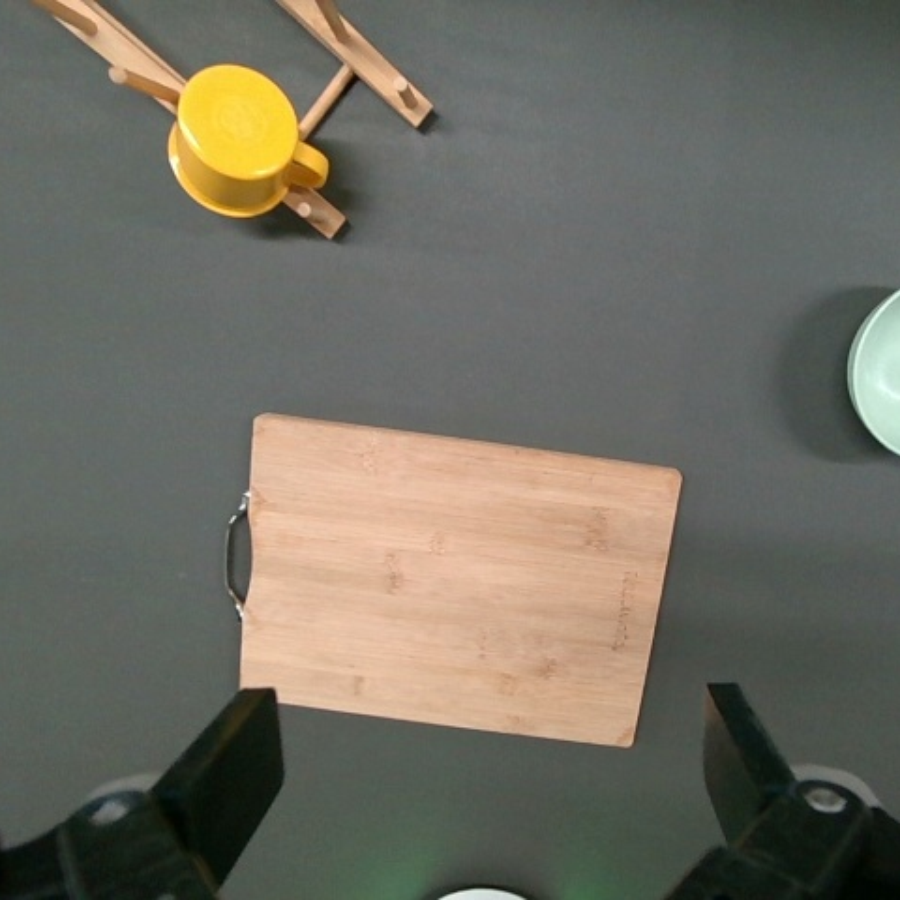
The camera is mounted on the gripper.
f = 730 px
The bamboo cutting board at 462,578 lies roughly 16.4 inches from the fingertips.
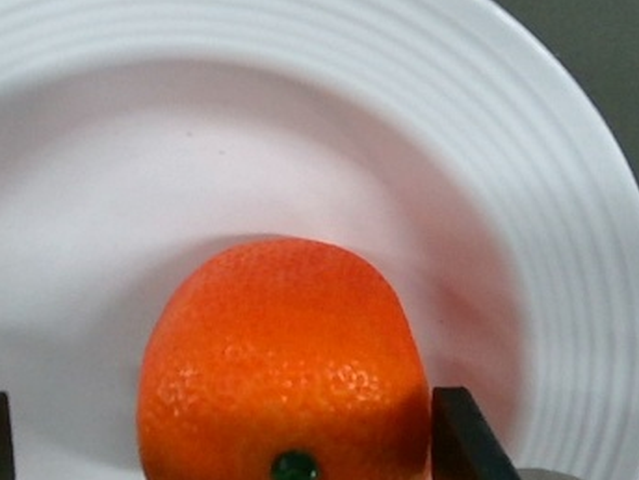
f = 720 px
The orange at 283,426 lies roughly 1.5 inches from the fingertips.
